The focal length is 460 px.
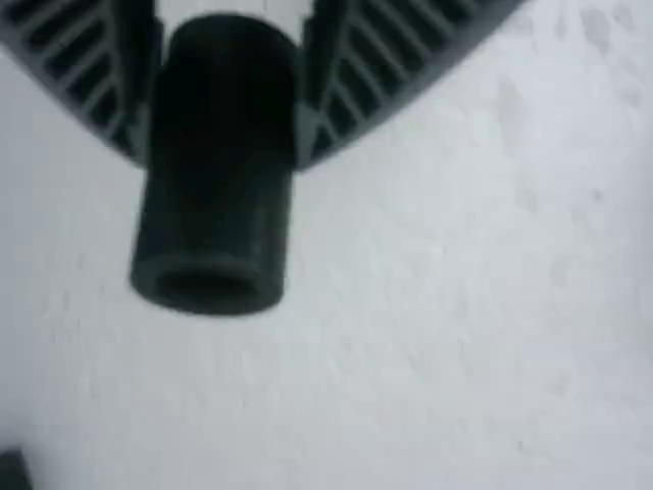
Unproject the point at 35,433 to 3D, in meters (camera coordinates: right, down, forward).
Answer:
(-0.202, 0.138, 0.328)

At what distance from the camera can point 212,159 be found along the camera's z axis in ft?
0.27

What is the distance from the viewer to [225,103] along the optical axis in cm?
8.4

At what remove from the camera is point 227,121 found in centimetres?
8.3

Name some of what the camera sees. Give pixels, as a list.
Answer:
- black sleeve [209,214]

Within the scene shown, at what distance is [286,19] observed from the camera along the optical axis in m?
0.33

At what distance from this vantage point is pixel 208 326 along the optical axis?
323mm

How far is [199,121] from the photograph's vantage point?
8.3cm

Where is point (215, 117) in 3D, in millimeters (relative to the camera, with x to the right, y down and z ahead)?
(-19, -22, 83)

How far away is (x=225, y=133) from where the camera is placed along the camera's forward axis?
3.26 inches

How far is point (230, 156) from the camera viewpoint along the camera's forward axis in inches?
3.23
